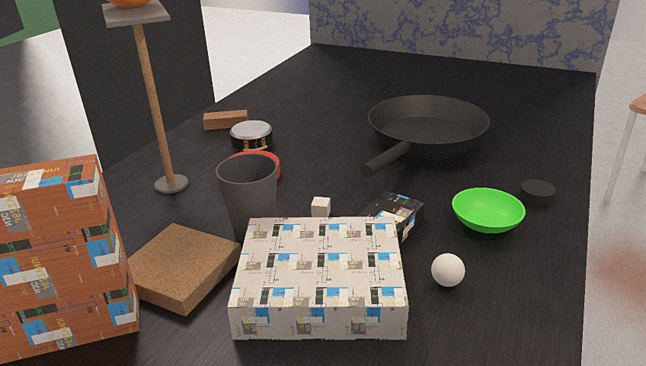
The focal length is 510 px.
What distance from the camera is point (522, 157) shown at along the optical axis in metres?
0.962

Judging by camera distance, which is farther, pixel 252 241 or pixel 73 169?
pixel 252 241

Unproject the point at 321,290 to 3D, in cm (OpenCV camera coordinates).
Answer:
(-0.1, 12.6, 59.3)

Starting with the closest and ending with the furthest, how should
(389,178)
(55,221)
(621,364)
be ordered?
(55,221) → (389,178) → (621,364)

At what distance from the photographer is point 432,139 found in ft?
3.377

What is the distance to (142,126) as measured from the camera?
1.943 meters

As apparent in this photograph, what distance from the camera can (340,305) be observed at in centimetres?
57.2

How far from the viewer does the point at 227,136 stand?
1.079 metres

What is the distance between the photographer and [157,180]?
91.4 centimetres

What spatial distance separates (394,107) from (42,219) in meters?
0.769

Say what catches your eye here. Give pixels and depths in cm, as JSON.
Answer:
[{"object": "can", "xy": [251, 136], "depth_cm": 99.6}, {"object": "cup", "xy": [249, 194], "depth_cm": 70.7}, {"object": "bowl", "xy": [488, 210], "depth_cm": 80.9}, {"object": "box", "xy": [319, 280], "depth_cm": 60.8}]

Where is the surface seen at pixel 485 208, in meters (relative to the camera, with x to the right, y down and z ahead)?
(0.259, 0.041, 0.811)

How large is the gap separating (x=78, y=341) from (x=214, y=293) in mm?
167

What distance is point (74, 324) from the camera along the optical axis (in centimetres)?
58.7

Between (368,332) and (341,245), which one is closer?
(368,332)

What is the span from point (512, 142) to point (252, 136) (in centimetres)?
51.5

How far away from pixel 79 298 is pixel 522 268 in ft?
1.836

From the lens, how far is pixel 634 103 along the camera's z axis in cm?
208.6
